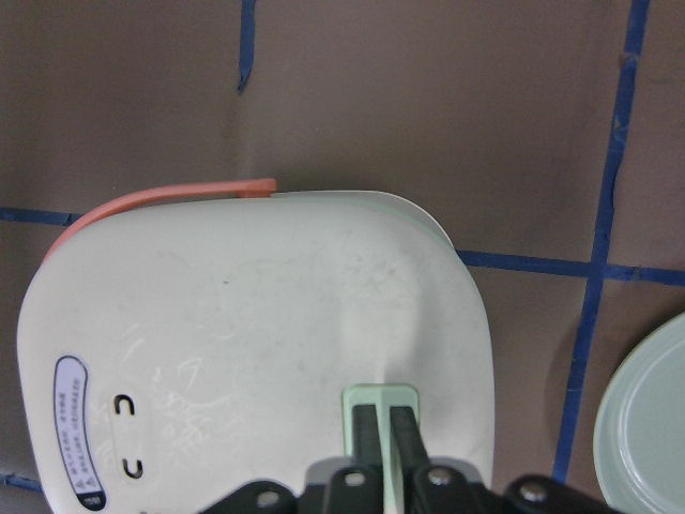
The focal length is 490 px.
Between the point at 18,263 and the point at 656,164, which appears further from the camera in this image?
the point at 18,263

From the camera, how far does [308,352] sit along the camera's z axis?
0.542 feet

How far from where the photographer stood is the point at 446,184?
12.96 inches

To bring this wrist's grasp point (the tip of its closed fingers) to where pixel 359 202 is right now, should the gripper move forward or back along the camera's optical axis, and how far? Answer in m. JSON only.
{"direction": "forward", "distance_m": 0.020}

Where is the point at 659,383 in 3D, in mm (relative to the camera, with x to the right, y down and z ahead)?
(201, 84, 318)

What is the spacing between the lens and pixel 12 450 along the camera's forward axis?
426 mm

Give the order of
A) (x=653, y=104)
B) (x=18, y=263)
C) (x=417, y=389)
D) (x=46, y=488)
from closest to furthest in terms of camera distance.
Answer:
(x=417, y=389) → (x=46, y=488) → (x=653, y=104) → (x=18, y=263)

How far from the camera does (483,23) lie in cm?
30.8

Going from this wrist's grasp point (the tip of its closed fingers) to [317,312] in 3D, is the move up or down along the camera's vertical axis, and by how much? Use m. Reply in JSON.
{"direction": "up", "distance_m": 0.041}

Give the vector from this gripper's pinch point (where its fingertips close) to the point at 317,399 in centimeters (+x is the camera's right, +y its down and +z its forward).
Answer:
(-2.1, -1.1, 0.8)

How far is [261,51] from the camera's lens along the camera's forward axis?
0.333 m

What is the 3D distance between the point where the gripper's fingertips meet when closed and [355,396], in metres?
0.016

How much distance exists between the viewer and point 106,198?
0.369 m

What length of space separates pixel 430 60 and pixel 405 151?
5.9cm

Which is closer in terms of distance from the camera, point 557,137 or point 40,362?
point 40,362

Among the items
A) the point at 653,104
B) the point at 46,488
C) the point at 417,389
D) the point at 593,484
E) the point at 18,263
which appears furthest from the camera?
the point at 18,263

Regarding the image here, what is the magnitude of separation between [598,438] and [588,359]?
0.166ft

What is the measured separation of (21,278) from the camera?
0.393 meters

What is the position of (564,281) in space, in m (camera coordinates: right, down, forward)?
(0.143, 0.018, 0.329)

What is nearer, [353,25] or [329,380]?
[329,380]

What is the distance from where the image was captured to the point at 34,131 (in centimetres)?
36.9

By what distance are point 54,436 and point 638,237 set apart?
33.5cm

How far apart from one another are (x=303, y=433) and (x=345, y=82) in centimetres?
23.6

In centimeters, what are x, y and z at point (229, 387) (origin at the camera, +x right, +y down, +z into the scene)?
(-4.1, 4.6, 17.1)

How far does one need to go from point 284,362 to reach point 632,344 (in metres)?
0.267

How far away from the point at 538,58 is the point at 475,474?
0.272m

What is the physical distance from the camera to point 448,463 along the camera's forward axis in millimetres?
122
